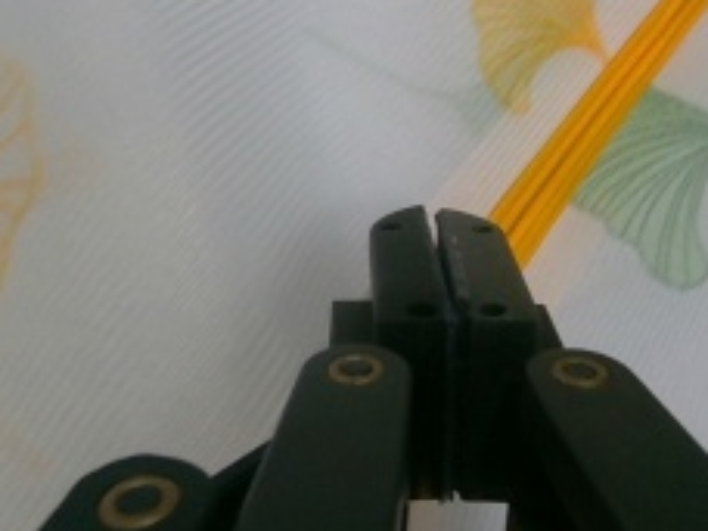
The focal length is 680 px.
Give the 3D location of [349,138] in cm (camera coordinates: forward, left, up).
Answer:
(12.0, 0.1, 2.2)

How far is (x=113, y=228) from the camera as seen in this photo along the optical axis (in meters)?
0.108

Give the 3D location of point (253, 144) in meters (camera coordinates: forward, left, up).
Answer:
(0.117, 0.017, 0.021)

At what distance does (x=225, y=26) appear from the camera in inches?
4.84

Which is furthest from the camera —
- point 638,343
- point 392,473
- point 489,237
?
point 638,343

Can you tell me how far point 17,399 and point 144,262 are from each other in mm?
26

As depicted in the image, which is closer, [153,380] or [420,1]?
[153,380]

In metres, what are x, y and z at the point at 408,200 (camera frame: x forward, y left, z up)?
(0.118, -0.010, 0.011)

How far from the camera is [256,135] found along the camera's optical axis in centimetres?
11.7

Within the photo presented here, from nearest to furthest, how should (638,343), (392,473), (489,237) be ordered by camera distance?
(392,473)
(489,237)
(638,343)

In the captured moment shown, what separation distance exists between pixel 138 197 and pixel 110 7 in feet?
0.118

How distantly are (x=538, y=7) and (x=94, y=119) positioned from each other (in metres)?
0.089

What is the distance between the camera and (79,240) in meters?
0.106

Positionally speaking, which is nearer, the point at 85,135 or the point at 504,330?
the point at 504,330

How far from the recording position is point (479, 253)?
0.091 m

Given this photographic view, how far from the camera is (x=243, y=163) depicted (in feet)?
0.378

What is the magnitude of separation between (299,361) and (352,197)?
30mm

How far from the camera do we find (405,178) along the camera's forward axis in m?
0.120

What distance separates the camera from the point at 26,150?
0.109 meters

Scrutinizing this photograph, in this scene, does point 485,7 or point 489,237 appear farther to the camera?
point 485,7

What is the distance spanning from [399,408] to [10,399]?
0.203 feet

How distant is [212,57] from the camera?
0.121 m

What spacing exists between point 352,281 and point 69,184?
0.047 metres
